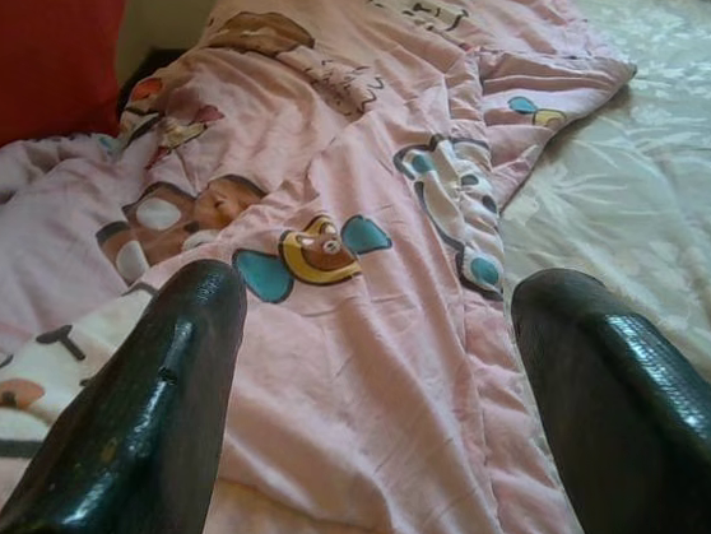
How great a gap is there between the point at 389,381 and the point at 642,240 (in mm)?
369

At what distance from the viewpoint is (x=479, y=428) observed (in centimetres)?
36.7

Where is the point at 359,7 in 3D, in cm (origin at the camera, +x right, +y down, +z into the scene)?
(0.6, -46.4, 90.8)

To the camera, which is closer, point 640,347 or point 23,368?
point 640,347

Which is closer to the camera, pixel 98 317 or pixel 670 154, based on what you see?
pixel 98 317

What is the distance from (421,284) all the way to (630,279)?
0.773 ft

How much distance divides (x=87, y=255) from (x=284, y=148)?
0.242 meters

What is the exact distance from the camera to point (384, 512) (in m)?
0.307

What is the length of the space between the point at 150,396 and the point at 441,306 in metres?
0.369

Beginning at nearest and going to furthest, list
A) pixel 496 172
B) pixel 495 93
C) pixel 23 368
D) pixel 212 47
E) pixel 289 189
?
1. pixel 23 368
2. pixel 289 189
3. pixel 496 172
4. pixel 495 93
5. pixel 212 47

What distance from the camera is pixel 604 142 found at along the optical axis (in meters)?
0.699

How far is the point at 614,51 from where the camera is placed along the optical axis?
34.18 inches

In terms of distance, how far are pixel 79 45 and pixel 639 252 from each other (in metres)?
0.623

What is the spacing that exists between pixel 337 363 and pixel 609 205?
1.357 ft

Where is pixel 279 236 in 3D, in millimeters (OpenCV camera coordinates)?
(-63, -25, 417)

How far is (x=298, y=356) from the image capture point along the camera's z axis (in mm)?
353

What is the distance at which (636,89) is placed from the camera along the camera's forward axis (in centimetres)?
81.8

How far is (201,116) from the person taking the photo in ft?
2.019

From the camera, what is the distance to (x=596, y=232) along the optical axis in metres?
0.563

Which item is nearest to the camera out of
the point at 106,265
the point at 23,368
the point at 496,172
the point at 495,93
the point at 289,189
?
the point at 23,368

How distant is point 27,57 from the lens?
0.449 metres

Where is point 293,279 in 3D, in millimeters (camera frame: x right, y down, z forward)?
(-49, 10, 398)
